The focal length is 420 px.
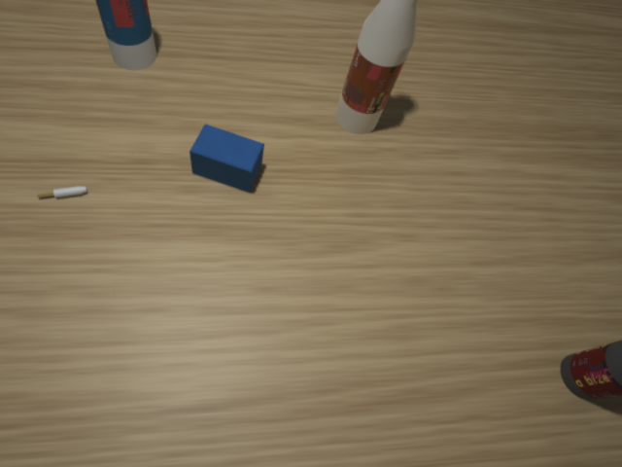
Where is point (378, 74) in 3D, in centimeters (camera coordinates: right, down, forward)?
(7.7, -18.4, 49.0)

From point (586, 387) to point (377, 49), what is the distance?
415 millimetres

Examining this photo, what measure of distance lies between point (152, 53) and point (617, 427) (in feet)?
2.323

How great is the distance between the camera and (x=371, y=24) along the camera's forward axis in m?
0.456

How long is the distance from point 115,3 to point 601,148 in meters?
0.697

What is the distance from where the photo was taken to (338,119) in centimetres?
57.8

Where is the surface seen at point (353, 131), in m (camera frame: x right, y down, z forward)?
(0.057, -0.139, 0.577)

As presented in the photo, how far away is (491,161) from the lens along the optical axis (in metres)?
0.599

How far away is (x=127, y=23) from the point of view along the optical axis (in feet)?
1.652

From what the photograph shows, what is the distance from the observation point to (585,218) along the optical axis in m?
0.580

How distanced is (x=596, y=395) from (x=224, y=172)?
458 millimetres

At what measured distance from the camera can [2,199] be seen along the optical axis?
44.6 cm

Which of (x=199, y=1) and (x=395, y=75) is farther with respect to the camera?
(x=199, y=1)

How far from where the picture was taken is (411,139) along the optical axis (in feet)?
1.944

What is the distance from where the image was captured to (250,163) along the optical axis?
47.2 centimetres
